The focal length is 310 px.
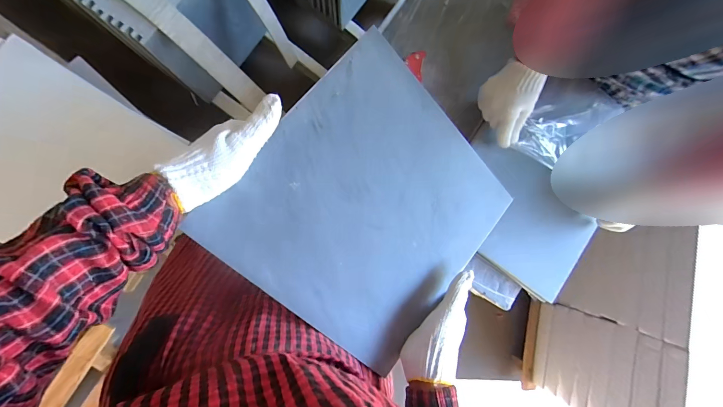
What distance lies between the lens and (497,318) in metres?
1.27

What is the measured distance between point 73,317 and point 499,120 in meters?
0.58

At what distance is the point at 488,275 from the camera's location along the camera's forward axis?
61.0cm

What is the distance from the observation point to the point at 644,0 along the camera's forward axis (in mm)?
398

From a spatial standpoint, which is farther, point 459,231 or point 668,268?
point 668,268

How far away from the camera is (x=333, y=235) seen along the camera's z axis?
360mm

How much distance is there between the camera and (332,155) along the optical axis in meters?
0.35

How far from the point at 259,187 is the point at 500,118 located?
0.41m

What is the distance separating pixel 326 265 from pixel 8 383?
0.24 metres

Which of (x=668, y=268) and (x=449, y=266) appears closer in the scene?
(x=449, y=266)

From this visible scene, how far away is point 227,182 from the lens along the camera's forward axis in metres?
0.29

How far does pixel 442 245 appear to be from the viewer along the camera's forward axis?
0.42 meters

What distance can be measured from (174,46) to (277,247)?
0.61 metres

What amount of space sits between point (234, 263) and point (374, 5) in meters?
1.15

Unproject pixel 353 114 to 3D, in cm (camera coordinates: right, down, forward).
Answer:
(-0.9, -10.1, 35.6)

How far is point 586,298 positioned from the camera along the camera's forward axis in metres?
1.03

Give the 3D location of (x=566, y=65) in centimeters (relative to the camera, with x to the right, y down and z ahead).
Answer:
(31.8, -21.5, 48.8)

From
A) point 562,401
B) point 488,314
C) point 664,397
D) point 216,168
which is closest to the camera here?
point 216,168

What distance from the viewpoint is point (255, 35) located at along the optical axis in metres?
0.94

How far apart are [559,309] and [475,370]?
447 mm

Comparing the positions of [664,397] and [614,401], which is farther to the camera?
[614,401]

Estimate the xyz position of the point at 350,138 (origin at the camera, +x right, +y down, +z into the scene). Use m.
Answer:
(-0.013, -0.074, 0.356)

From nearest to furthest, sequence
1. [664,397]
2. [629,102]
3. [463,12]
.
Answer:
[463,12]
[629,102]
[664,397]
